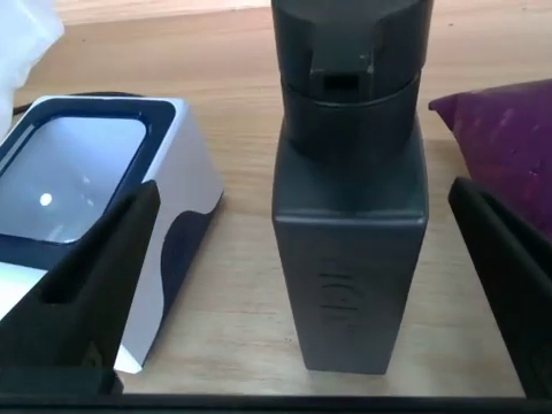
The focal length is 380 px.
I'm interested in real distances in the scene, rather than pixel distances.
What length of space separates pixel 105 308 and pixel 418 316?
0.444ft

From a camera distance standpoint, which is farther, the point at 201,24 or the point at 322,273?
the point at 201,24

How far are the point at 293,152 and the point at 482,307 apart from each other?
0.436ft

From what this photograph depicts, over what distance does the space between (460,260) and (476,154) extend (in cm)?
5.5

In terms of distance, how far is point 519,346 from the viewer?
8.8 centimetres

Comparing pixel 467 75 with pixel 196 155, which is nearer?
pixel 196 155

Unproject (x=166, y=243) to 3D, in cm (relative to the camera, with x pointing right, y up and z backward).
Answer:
(-4.8, -1.6, -16.7)

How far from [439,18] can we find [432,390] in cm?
33.2

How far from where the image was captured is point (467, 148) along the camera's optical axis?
0.659 feet

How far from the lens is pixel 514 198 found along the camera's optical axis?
165mm

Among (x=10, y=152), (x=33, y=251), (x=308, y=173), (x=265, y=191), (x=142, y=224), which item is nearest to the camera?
(x=308, y=173)

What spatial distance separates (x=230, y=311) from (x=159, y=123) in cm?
9.3

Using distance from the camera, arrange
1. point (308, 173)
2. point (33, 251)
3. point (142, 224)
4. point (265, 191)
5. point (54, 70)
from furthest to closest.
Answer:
point (54, 70)
point (265, 191)
point (33, 251)
point (142, 224)
point (308, 173)

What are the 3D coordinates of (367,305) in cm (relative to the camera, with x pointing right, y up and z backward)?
(2.5, -2.7, -10.5)

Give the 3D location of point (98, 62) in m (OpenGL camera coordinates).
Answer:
(-0.179, 0.146, -0.382)

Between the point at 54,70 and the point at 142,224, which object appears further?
the point at 54,70

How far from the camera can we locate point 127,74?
35.8 centimetres

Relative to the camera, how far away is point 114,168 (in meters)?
0.169

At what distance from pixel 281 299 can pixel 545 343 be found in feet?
0.387

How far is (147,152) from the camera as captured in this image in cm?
15.9

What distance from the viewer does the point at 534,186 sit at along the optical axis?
0.158 metres

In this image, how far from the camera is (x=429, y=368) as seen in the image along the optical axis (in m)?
0.155

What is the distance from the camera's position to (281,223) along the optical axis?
81 millimetres
